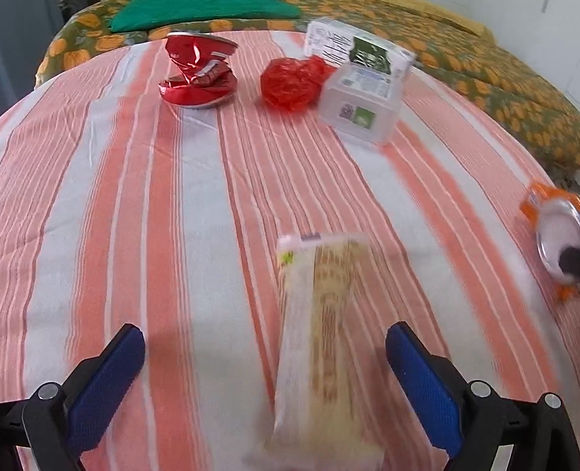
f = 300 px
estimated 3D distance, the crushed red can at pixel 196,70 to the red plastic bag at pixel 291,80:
0.071 meters
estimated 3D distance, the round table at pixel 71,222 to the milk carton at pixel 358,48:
0.308 meters
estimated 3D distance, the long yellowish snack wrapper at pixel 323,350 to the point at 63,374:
0.105 meters
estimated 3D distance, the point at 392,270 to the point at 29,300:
0.182 meters
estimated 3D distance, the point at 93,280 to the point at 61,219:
0.051 meters
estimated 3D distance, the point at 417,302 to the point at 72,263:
0.170 meters
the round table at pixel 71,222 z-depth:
0.132 meters
